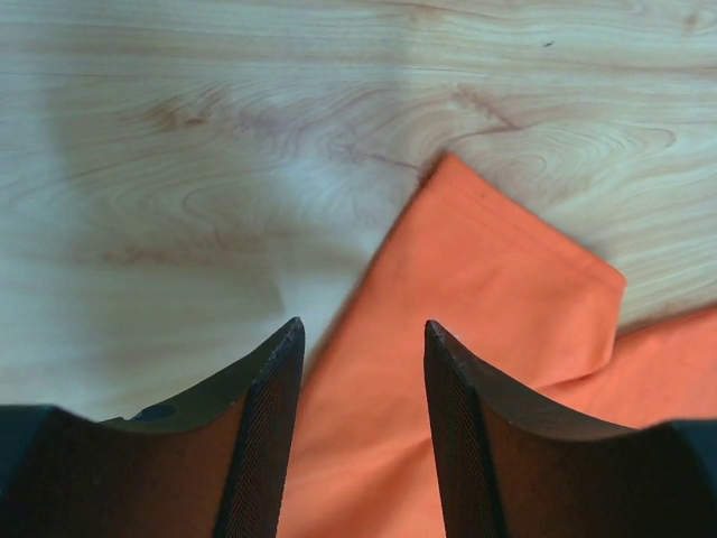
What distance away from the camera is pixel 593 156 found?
0.195 m

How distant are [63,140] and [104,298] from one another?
0.045 m

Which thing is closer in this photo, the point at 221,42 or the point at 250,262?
the point at 221,42

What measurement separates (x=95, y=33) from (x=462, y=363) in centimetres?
11.8

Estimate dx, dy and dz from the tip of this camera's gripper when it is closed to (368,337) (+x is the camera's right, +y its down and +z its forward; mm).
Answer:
(2, 6, 30)

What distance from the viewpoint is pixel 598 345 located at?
246 millimetres

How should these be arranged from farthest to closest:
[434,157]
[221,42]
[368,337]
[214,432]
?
1. [368,337]
2. [434,157]
3. [221,42]
4. [214,432]

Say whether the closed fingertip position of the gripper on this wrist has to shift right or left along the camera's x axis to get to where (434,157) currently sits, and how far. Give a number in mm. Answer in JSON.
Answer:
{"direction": "right", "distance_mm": 26}

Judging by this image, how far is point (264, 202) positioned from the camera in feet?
0.453

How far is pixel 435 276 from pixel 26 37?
0.475 feet

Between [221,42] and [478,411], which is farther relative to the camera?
[221,42]

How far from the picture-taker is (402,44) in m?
0.137

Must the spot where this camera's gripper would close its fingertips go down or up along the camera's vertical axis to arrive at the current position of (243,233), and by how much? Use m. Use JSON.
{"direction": "up", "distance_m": 0.033}

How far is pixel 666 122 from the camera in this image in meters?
0.208

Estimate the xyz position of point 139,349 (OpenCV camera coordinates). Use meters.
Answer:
(-0.073, 0.025, 0.139)

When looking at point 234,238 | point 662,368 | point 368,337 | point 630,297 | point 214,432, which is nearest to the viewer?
point 214,432

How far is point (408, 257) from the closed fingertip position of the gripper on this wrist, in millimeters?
38

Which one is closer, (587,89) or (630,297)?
(587,89)

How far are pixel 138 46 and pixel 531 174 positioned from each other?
0.485 feet

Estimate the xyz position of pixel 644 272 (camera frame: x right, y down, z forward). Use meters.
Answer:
(0.165, 0.000, 0.256)

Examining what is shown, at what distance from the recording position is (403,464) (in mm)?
225

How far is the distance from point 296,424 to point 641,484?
157mm

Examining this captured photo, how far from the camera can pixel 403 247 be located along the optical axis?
0.551 feet

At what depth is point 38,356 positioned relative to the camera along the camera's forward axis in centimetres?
12.6

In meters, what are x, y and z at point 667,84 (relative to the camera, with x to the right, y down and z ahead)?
(0.138, -0.086, 0.198)

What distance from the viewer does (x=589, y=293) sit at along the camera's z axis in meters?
0.227

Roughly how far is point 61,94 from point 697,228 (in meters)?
0.318
